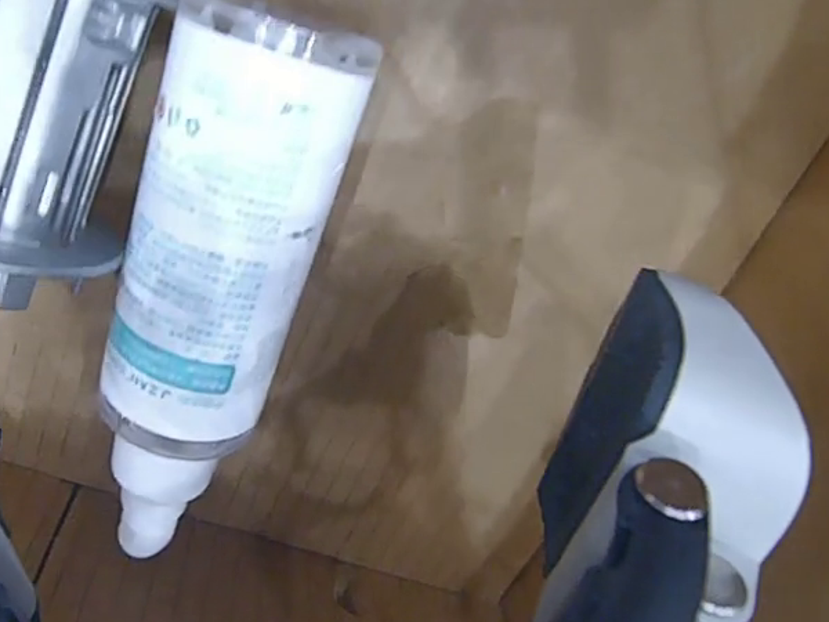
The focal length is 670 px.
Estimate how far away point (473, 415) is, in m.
0.19
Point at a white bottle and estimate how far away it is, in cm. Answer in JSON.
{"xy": [263, 97], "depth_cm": 11.3}
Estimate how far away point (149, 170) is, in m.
0.13
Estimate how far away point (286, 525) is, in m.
0.20
